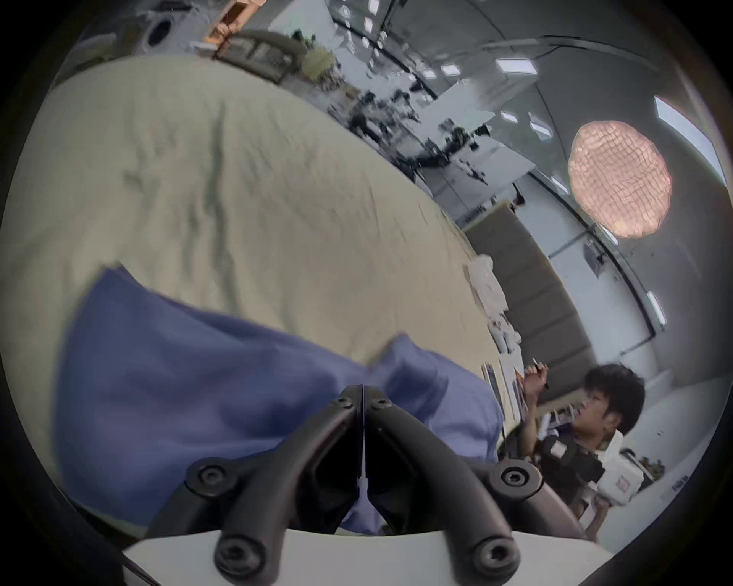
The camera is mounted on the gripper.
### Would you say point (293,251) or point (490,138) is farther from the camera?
Point (490,138).

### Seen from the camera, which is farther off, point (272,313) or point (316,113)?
Point (316,113).

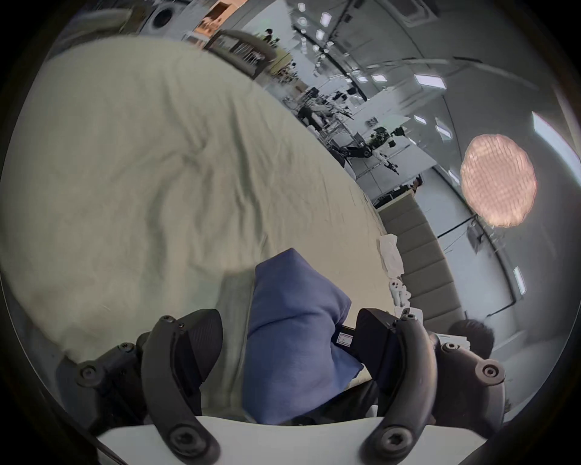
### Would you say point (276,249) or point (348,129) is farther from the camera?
Point (348,129).

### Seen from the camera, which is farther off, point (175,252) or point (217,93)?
Point (217,93).

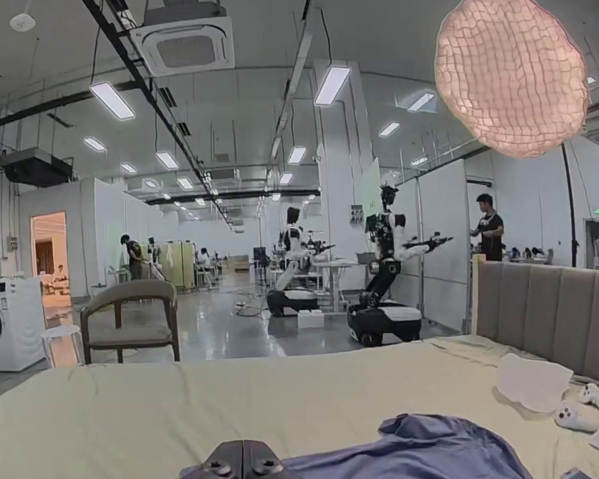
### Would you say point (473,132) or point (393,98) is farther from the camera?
Point (393,98).

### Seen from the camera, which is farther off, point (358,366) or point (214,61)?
Point (214,61).

